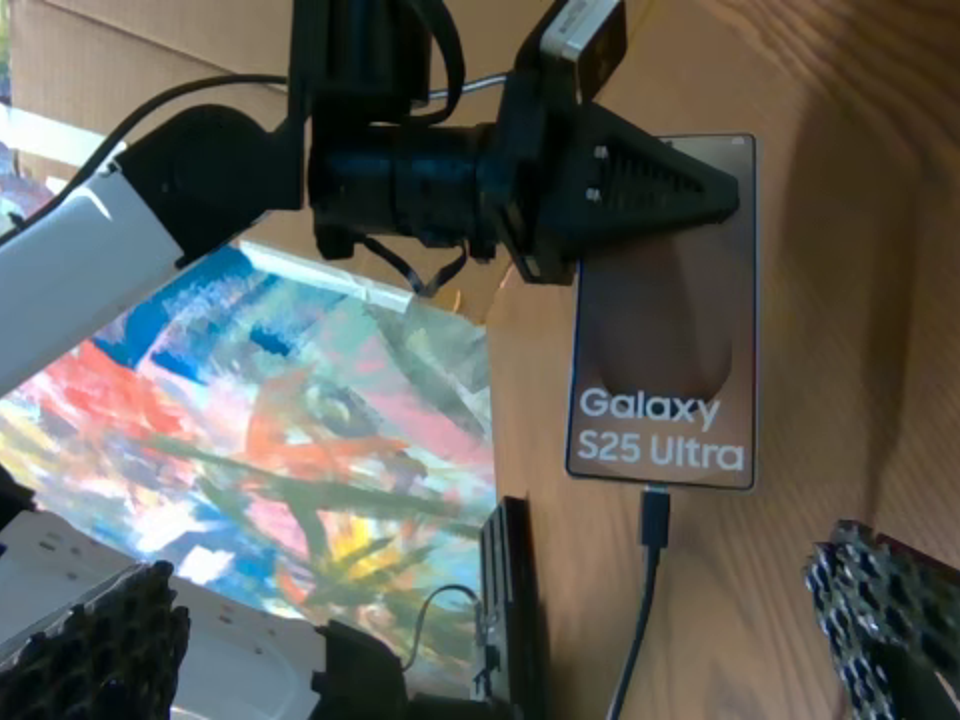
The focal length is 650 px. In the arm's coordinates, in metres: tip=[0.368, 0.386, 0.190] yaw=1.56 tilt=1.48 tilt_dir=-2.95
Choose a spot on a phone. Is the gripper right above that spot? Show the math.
Phone: pixel (665, 397)
Spot straight below the gripper: right of the picture
Error right in the picture ≈ -0.051 m
Error up in the picture ≈ 0.154 m
Picture right, in the arm's axes = (cos(yaw), sin(yaw)) = (cos(1.56), sin(1.56)) = (0.011, 1.000)
Picture up, in the arm's axes = (-sin(yaw), cos(yaw)) = (-1.000, 0.011)
Move = error right · picture right + error up · picture up = -0.051 · (0.011, 1.000) + 0.154 · (-1.000, 0.011) = (-0.155, -0.049) m
Goal = tip + move = (0.368, 0.386) + (-0.155, -0.049) = (0.213, 0.337) m
Distance to move = √((-0.155)² + (-0.049)²) = 0.163 m
Lined up (within 0.02 m)? 0.163 ≥ 0.02, so no
